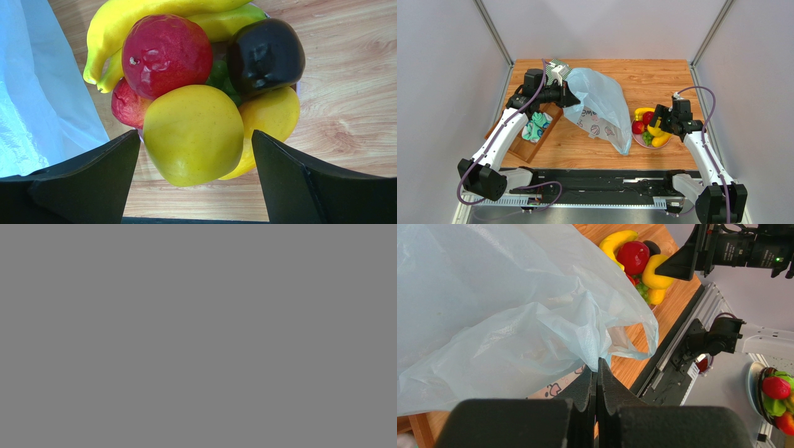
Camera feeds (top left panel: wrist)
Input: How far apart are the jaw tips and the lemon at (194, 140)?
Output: 0.025 meters
